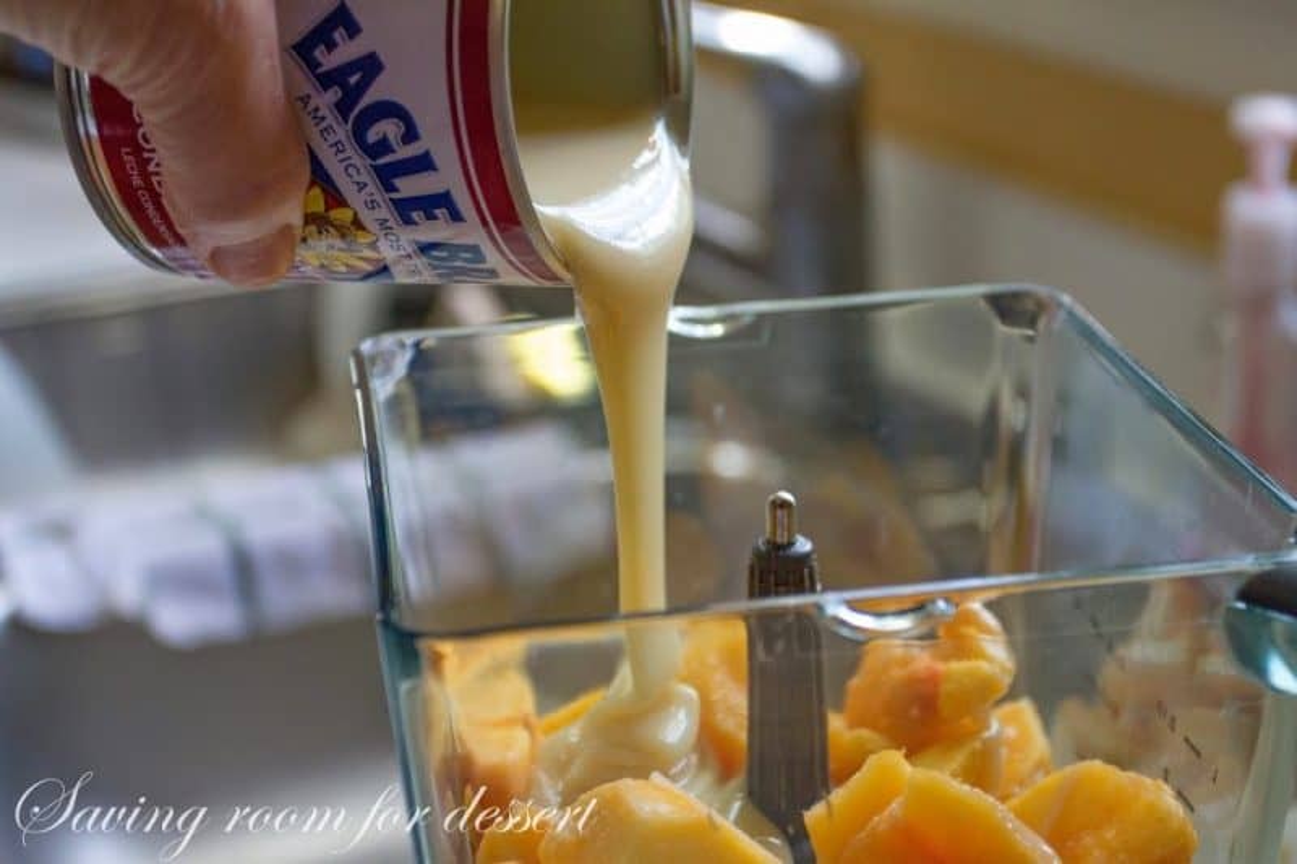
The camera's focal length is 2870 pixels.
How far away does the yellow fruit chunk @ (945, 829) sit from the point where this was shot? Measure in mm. Maybe 465mm.
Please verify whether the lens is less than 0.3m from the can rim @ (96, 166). no
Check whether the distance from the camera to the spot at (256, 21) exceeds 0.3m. yes
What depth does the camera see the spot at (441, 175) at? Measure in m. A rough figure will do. The spot at (441, 175) sits about 0.48m away.
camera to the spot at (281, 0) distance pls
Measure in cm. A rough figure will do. I'd estimate 48cm.
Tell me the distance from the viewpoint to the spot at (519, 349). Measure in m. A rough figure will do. That's 0.58m.
